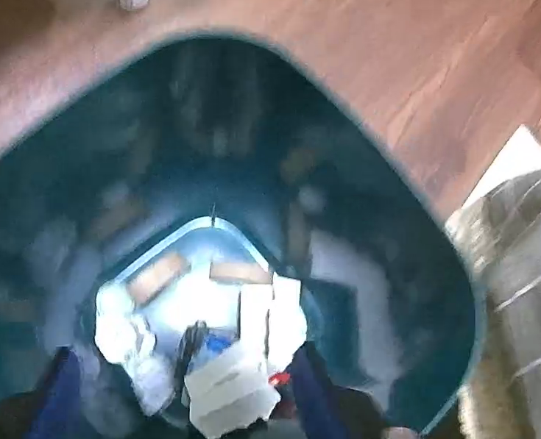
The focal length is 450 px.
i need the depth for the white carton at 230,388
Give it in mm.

351mm

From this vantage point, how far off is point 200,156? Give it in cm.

35.3cm

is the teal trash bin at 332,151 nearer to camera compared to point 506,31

Yes

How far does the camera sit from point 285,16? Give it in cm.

56.8cm

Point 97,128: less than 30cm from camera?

Yes

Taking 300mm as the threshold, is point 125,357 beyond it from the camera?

Yes

